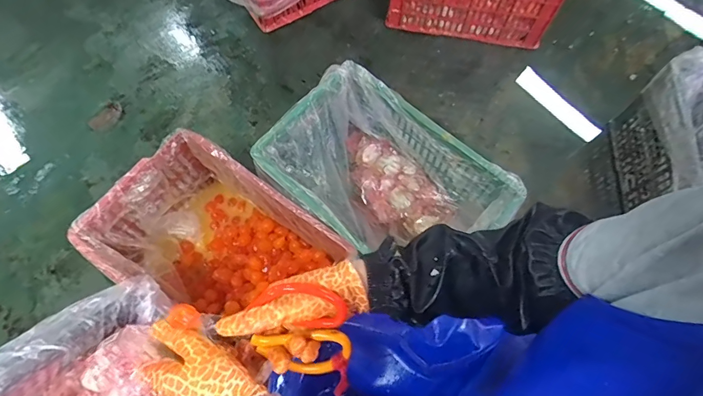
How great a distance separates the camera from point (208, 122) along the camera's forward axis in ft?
3.604

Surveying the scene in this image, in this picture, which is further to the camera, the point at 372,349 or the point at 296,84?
the point at 296,84

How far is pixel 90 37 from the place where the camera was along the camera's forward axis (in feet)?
3.886

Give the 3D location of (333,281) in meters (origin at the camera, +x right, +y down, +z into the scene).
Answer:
(-0.018, 0.082, 0.405)

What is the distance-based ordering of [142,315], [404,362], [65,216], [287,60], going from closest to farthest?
[404,362] < [142,315] < [65,216] < [287,60]

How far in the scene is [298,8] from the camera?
118.5 centimetres

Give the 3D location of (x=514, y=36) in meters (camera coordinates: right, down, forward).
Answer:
(0.424, -0.419, 1.066)

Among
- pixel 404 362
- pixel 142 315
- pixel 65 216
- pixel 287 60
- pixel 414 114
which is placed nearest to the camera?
pixel 404 362

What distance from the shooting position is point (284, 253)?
90.2 cm

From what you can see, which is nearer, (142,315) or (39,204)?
(142,315)

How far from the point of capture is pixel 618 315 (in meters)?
0.261

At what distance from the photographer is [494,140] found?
41.43 inches

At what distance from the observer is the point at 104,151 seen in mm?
1068

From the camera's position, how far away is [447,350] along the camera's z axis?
1.719 ft

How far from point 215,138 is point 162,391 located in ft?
2.643

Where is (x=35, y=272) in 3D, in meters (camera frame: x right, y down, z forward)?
(-0.741, 0.173, 0.961)

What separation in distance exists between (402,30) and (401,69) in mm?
109

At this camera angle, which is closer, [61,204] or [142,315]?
[142,315]

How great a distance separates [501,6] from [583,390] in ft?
3.035

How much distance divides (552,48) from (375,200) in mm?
618

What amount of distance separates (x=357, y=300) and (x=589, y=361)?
20.5 centimetres

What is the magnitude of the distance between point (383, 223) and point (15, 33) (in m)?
1.304

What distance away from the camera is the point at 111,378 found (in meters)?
0.364
